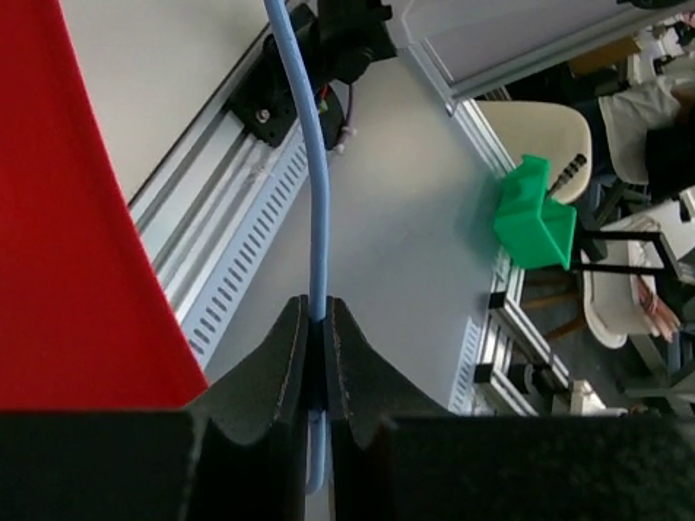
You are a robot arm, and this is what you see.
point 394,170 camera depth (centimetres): 75.9
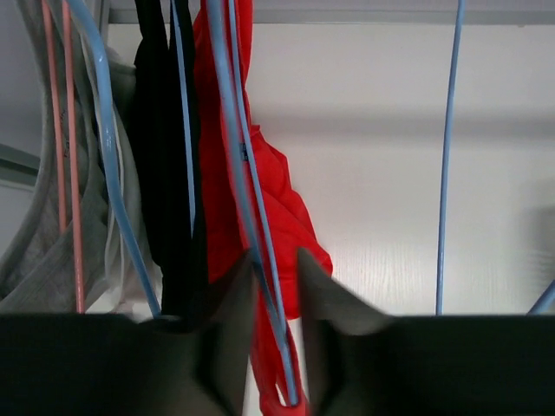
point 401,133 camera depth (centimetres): 51.0
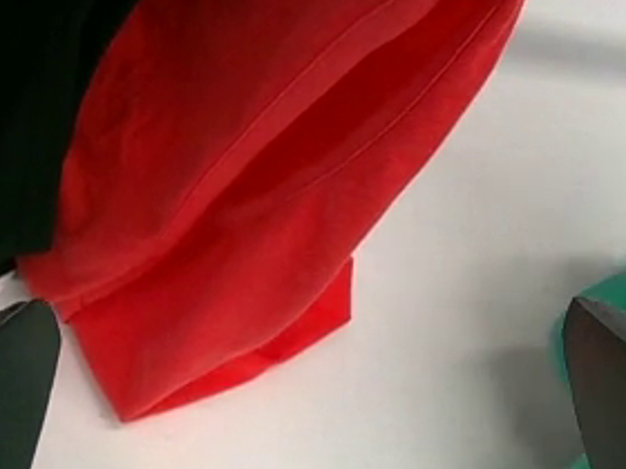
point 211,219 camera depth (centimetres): 35.5
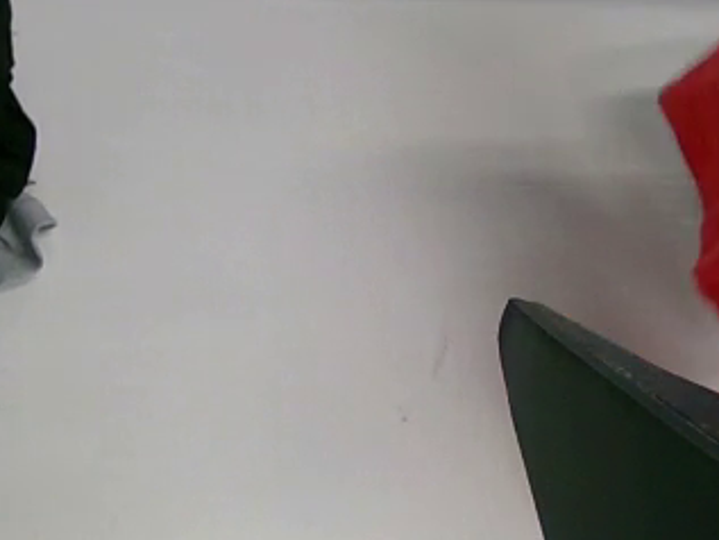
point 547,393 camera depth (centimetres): 13.4
